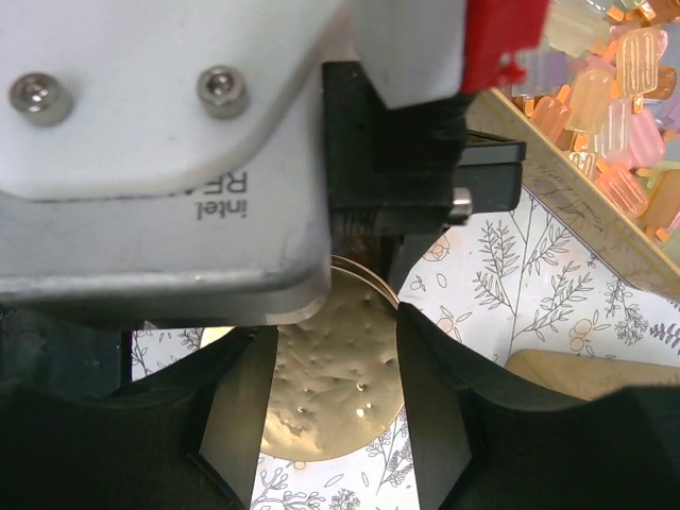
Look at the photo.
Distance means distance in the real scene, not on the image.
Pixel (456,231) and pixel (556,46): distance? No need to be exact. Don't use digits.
nine centimetres
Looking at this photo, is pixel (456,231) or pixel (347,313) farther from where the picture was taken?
pixel (456,231)
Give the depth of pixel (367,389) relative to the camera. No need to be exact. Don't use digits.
sixteen centimetres
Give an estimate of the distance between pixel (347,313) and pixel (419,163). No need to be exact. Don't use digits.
eleven centimetres
